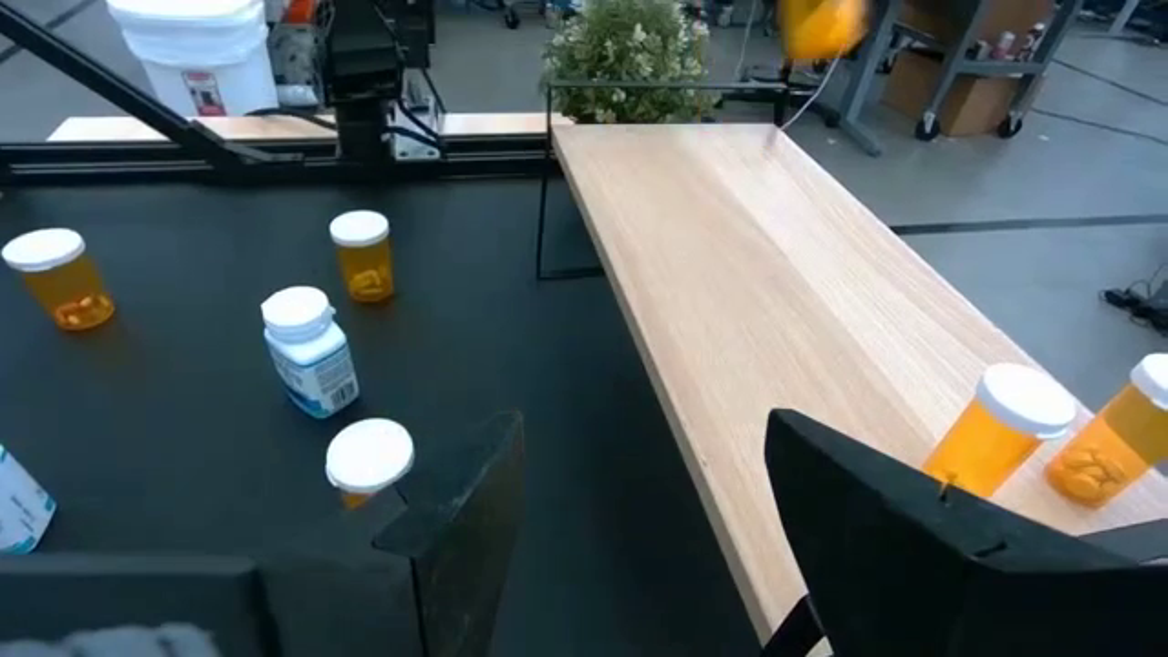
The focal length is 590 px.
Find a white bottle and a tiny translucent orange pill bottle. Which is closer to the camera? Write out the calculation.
White bottle: pixel (302, 334), depth ≈ 37.2 cm
Tiny translucent orange pill bottle: pixel (1108, 455), depth ≈ 21.3 cm
Depths: 21.3 < 37.2
Answer: tiny translucent orange pill bottle
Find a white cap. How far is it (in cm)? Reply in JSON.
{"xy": [371, 448], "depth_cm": 31.7}
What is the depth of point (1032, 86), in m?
2.98
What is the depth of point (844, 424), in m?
0.25
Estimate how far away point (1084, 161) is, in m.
2.98
